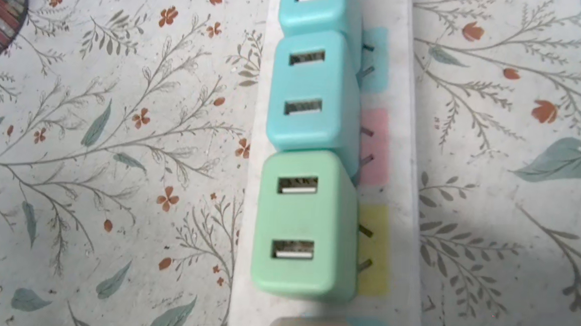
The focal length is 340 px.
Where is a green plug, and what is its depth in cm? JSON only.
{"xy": [304, 247], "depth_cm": 9.8}
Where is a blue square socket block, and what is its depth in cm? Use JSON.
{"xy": [314, 96], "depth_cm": 10.9}
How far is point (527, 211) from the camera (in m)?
0.15
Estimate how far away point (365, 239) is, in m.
0.14
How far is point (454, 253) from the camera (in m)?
0.15
